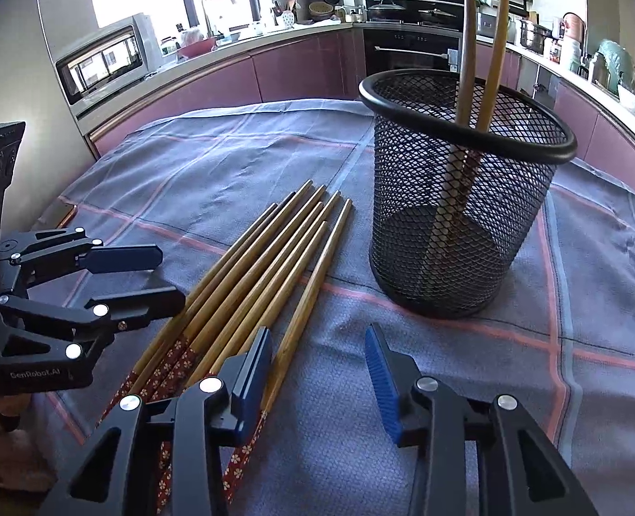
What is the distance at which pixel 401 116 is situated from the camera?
70mm

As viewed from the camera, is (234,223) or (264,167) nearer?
(234,223)

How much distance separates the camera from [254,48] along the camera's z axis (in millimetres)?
872

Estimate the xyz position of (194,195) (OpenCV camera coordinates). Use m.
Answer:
(-0.110, -0.056, 0.225)

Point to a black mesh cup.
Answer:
(463, 223)

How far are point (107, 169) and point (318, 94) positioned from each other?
154.8 cm

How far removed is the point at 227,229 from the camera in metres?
0.190

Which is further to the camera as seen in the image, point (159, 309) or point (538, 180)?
point (159, 309)

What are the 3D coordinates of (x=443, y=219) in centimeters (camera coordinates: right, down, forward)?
(4.4, -1.4, 9.0)

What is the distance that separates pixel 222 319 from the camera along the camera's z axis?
139 mm

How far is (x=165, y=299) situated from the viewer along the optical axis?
0.424ft

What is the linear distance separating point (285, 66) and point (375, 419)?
144.7cm

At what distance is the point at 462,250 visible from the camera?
0.313 ft

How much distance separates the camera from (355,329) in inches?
5.15

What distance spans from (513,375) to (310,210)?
0.527 feet

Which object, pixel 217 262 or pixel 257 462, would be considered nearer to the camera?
pixel 257 462

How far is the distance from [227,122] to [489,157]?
0.352 meters

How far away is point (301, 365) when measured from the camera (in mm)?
122
